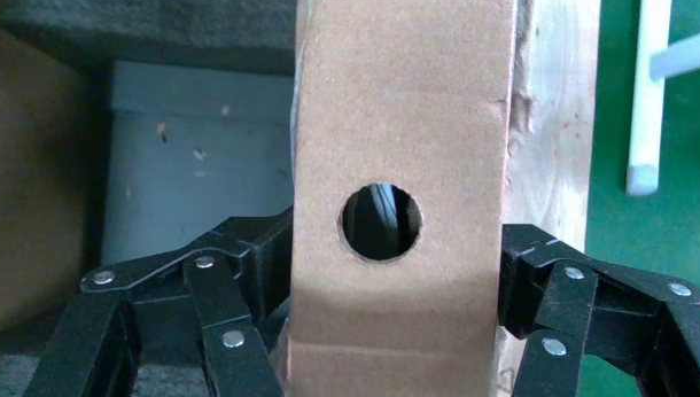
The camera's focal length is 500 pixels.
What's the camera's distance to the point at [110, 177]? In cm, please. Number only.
42.4
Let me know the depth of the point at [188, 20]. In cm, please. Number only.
35.0
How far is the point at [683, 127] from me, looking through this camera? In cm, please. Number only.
125.8
